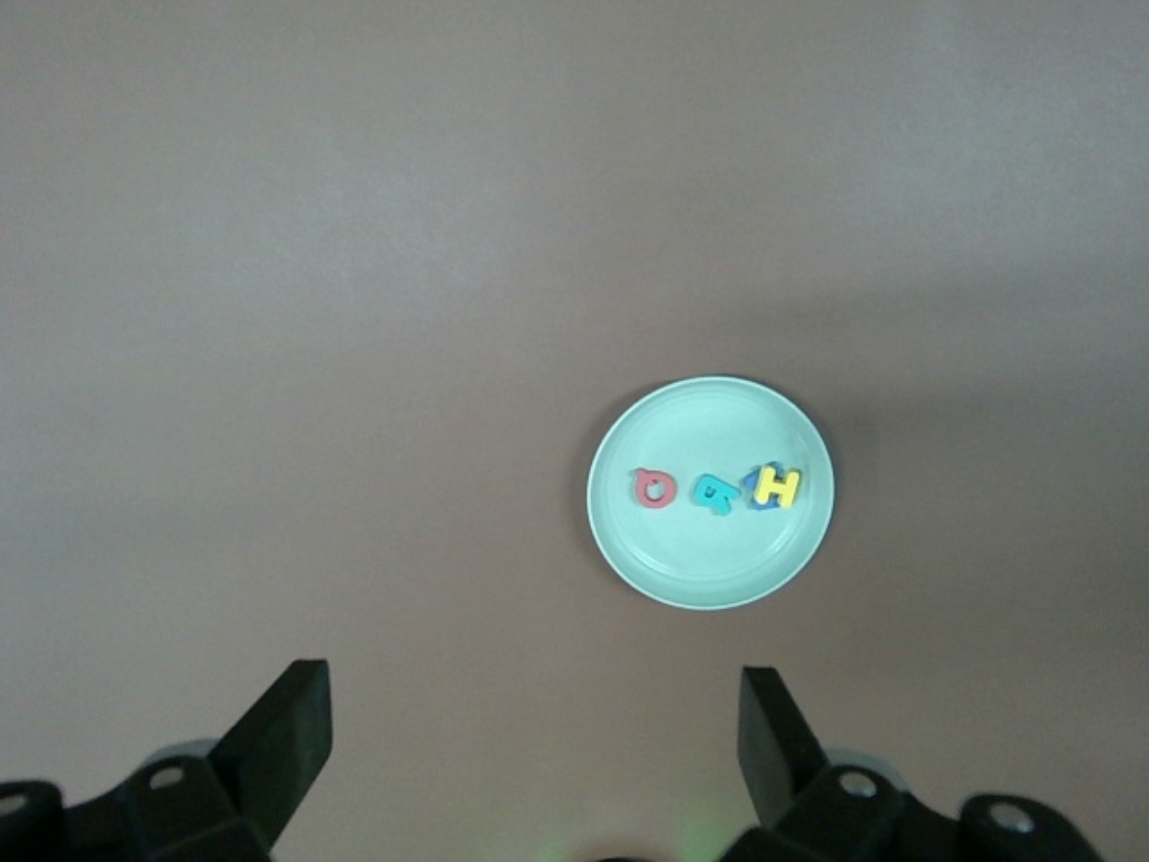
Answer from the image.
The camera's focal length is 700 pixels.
Prompt: To pick up the mint green plate at x=695, y=557, how wide is it across? (Unit: inches)
Response: 7.8 inches

Prompt: Where along the depth axis is the mint green plate at x=695, y=557, counting from the camera? (Unit: inches)
Response: 23.7 inches

